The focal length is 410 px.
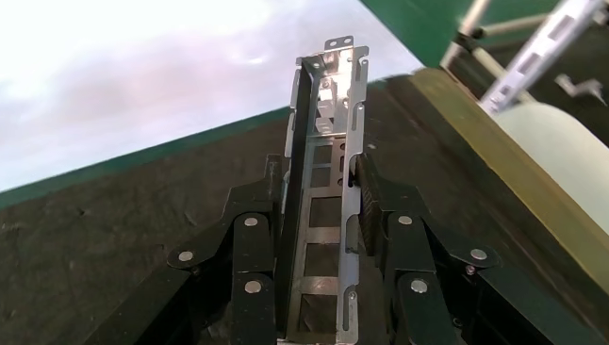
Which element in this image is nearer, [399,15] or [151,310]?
[151,310]

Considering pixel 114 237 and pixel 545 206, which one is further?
pixel 545 206

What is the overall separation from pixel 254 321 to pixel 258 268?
17 mm

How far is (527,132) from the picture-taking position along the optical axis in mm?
392

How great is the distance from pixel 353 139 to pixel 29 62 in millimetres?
397

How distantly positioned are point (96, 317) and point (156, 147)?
0.122m

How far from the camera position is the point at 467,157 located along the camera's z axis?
1.038 feet

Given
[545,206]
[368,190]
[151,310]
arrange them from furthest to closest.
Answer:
[545,206] > [368,190] > [151,310]

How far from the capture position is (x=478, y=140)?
1.057 ft

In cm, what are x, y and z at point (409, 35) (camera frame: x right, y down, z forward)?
(47.7, -62.4, 186.3)

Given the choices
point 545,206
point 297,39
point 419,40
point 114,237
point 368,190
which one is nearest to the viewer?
point 368,190

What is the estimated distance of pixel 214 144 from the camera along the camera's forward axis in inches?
11.85

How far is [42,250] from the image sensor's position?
23.4 centimetres

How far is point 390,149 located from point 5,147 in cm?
33.3

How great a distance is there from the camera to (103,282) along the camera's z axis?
229mm

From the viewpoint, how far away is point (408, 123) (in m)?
0.341

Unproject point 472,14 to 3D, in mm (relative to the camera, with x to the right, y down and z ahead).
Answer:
(409, -384, 996)

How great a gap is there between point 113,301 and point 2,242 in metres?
0.077

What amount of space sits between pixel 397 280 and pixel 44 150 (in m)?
0.369

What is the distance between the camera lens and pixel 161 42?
47.7 cm

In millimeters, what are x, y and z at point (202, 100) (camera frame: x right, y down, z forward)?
(-112, -79, 446)

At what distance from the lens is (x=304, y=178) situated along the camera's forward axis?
17.4cm

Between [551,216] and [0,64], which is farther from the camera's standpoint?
[0,64]
